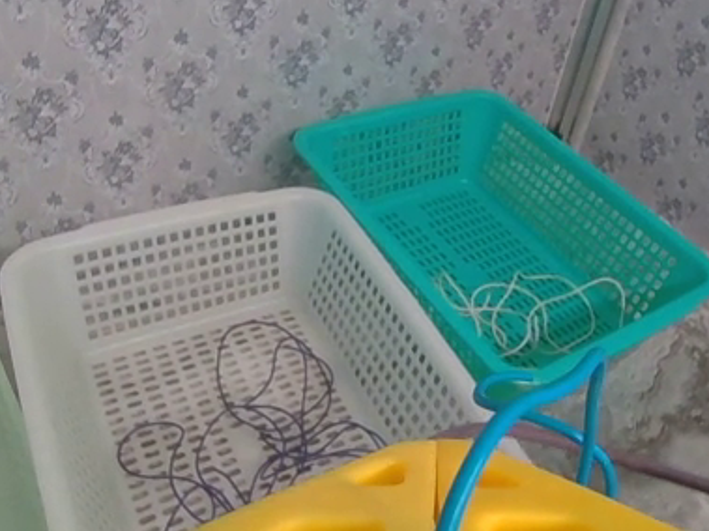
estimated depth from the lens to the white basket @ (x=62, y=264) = 57 centimetres
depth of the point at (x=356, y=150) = 75 centimetres
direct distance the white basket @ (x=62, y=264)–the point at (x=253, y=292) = 16 centimetres
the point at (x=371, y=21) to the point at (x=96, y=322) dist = 37 centimetres
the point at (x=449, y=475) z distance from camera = 8 centimetres
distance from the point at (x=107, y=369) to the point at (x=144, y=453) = 9 centimetres
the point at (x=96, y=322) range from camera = 61 centimetres
